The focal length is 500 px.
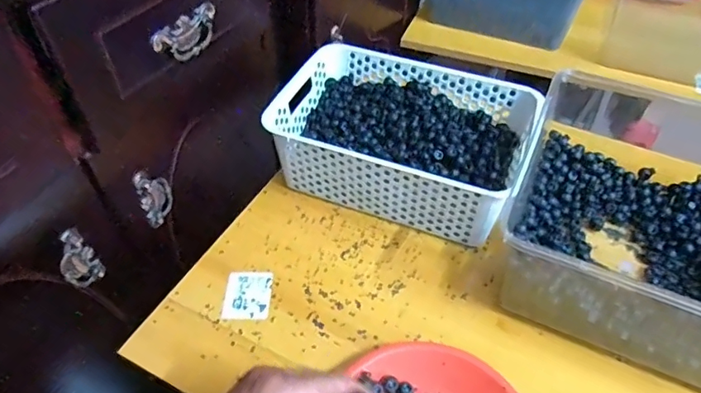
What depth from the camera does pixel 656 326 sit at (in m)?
0.51

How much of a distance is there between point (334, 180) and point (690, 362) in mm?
407

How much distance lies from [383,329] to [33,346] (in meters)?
0.37

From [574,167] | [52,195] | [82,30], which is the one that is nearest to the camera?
[82,30]

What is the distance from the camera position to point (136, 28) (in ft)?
1.61

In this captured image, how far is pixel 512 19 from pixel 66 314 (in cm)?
84.0

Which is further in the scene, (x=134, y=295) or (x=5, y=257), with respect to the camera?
(x=134, y=295)

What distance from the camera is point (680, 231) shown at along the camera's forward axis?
0.60 meters

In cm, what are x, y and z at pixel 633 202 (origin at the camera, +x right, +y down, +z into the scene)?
(35.9, 0.8, 63.8)

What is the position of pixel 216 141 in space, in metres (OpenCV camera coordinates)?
(-0.181, -0.075, 0.683)

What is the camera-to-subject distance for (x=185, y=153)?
645 mm

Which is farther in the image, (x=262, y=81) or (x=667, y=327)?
(x=262, y=81)

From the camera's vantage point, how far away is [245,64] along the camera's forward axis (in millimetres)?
658

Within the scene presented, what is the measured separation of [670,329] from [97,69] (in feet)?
2.02

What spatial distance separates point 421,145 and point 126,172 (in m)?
0.35

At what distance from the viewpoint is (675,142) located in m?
1.39

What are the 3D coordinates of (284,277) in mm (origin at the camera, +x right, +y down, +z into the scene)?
(-76, 94, 580)

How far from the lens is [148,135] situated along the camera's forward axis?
1.890ft

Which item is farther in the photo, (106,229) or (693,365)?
(106,229)

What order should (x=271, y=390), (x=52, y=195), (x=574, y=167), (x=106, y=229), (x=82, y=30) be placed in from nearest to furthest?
(x=271, y=390) < (x=82, y=30) < (x=52, y=195) < (x=106, y=229) < (x=574, y=167)

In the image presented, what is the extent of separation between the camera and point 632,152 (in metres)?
0.65

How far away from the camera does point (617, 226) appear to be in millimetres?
629

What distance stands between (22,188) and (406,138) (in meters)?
0.41
